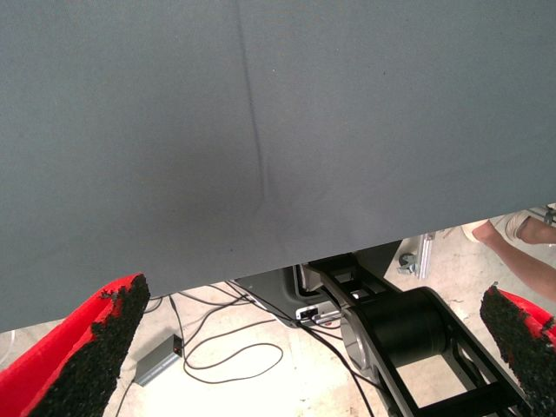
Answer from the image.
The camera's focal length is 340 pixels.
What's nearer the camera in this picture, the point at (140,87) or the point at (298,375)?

The point at (140,87).

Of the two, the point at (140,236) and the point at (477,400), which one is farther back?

The point at (477,400).

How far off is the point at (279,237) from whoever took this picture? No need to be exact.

28 cm.

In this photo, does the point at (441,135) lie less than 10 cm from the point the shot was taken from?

No.

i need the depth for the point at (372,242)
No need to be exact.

31 cm.

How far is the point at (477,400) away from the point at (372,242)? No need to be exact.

33 cm.

